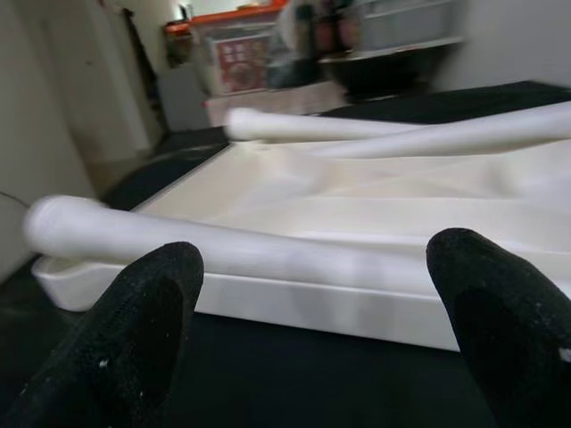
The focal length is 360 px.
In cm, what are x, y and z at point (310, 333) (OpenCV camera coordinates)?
(1.5, 7.9, 23.4)

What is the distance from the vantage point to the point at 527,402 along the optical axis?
0.07m

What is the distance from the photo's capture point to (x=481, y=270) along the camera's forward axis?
0.07 m

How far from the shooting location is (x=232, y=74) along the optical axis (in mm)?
1258

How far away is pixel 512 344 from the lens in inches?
2.71

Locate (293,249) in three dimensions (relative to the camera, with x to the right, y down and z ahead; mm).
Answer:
(5, 23, 214)

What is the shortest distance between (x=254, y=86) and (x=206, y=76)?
17.3 centimetres

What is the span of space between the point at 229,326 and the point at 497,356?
201 mm

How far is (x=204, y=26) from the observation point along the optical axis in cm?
122.6

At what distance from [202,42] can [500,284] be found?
135.0 cm

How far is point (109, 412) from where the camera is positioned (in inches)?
2.42

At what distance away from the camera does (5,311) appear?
12.59 inches

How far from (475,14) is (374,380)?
0.92 m

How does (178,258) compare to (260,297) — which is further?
(260,297)

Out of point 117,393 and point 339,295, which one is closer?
point 117,393

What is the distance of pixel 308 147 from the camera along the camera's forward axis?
0.46m

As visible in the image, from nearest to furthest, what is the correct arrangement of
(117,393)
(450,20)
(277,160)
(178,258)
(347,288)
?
(117,393), (178,258), (347,288), (277,160), (450,20)

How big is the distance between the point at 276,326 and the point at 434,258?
0.17m

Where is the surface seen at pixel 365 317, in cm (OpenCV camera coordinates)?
(4.5, 6.1, 20.4)

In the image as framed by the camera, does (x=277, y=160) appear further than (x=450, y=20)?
No

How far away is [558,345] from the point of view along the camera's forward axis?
0.199ft

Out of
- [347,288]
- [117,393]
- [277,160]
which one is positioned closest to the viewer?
[117,393]

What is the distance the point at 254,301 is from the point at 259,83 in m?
1.16
